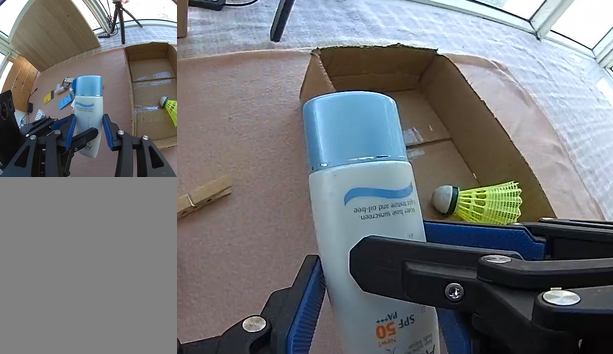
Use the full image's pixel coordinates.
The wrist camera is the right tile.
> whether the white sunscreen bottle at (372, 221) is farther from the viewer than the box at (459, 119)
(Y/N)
N
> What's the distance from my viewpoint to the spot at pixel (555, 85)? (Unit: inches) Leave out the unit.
27
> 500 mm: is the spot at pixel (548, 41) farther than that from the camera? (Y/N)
Y
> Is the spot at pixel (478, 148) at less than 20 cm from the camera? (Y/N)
N
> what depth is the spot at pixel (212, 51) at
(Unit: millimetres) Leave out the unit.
292
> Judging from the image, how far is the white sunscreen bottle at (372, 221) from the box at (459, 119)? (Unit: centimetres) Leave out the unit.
27
